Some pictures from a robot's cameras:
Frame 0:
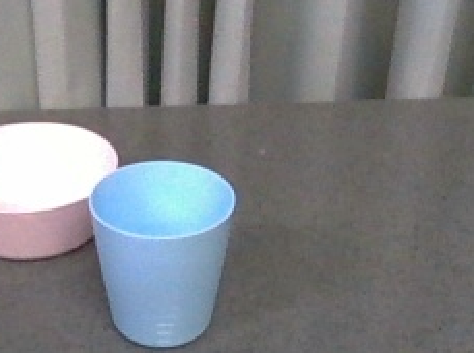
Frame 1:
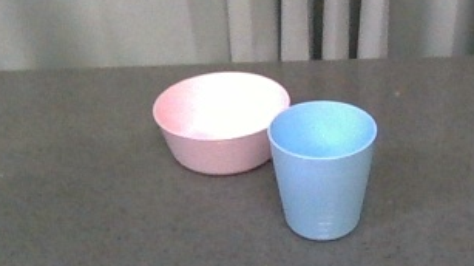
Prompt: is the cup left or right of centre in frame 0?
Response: left

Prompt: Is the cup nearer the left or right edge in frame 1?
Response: right

